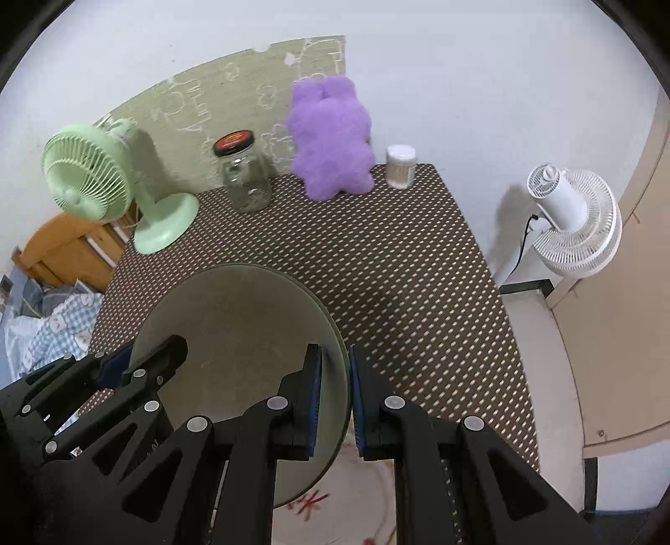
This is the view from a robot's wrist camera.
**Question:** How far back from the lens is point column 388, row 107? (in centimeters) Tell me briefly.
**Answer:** The camera is 39.5 centimetres from point column 388, row 107.

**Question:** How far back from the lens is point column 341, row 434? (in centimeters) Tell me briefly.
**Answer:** The camera is 9.5 centimetres from point column 341, row 434.

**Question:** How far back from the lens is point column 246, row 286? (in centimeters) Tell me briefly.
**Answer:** The camera is 13.6 centimetres from point column 246, row 286.

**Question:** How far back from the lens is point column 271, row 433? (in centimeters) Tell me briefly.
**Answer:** The camera is 6.7 centimetres from point column 271, row 433.

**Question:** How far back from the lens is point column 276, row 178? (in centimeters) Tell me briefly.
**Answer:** The camera is 49.5 centimetres from point column 276, row 178.

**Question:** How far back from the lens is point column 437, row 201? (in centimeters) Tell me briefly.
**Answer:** The camera is 41.8 centimetres from point column 437, row 201.

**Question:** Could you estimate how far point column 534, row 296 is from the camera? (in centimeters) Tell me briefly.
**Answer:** About 103.9 centimetres from the camera.

